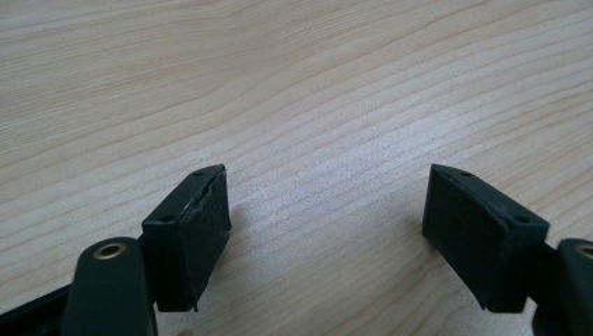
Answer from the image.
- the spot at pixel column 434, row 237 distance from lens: 3.9 inches.
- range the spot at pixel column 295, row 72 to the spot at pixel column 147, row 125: 2.8 inches.
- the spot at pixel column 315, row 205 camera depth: 4.3 inches.
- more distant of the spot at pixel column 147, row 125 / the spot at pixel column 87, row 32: The spot at pixel column 87, row 32.
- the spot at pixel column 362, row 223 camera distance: 4.2 inches.
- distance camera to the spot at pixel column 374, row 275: 3.9 inches.
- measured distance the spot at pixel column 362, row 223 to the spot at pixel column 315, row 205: 0.7 inches.
